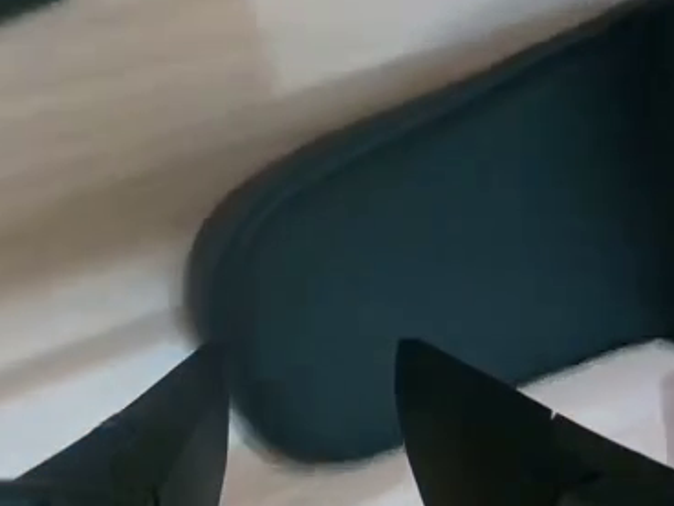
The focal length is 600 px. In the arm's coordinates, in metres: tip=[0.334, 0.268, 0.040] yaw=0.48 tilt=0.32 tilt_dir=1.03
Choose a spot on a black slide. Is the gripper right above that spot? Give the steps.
Black slide: pixel (535, 220)
Going straight down, the gripper lands at: (268, 311)
Offset right in the picture ~ 0.074 m
Offset up in the picture ~ 0.019 m
Picture right, in the arm's axes = (cos(yaw), sin(yaw)) = (cos(0.48), sin(0.48)) = (0.887, 0.462)
Picture up, in the arm's axes = (-sin(yaw), cos(yaw)) = (-0.462, 0.887)
Move = offset right * picture right + offset up * picture up = 0.074 * (0.887, 0.462) + 0.019 * (-0.462, 0.887) = (0.057, 0.051) m
Target = tip + move = (0.334, 0.268) + (0.057, 0.051) = (0.391, 0.319) m
Length of the move = sqrt(0.057**2 + 0.051**2) = 0.076 m
Lined up (within 0.02 m)? 0.076 >= 0.02, so no
